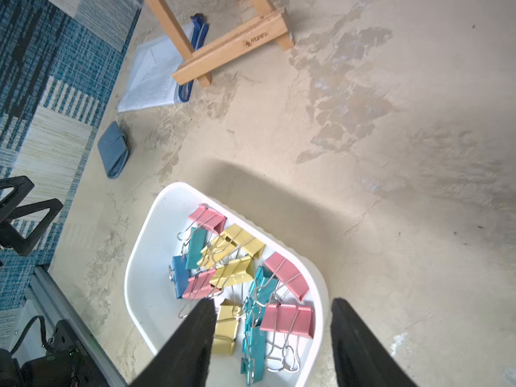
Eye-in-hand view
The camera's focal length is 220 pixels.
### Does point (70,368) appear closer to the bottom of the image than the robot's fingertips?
Yep.

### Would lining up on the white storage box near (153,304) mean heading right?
Nope.

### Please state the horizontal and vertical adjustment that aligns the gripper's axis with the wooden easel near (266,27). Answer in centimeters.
Left by 1.0 centimeters and up by 12.7 centimeters.

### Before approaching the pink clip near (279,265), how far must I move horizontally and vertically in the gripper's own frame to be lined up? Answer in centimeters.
Right by 0.7 centimeters and down by 9.4 centimeters.

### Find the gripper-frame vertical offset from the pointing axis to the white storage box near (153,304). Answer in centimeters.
Down by 17.0 centimeters.

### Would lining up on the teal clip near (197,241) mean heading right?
Nope.

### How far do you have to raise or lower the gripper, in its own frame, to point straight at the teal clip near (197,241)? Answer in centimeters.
Down by 11.4 centimeters.

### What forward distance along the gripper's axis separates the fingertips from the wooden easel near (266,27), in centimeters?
26.9 centimeters.

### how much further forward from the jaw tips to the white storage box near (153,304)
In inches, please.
5.1 inches.

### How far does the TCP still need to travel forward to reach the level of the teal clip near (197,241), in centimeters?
18.1 centimeters.

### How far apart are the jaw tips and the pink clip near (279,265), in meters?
0.152 meters.

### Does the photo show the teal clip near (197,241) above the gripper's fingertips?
Yep.

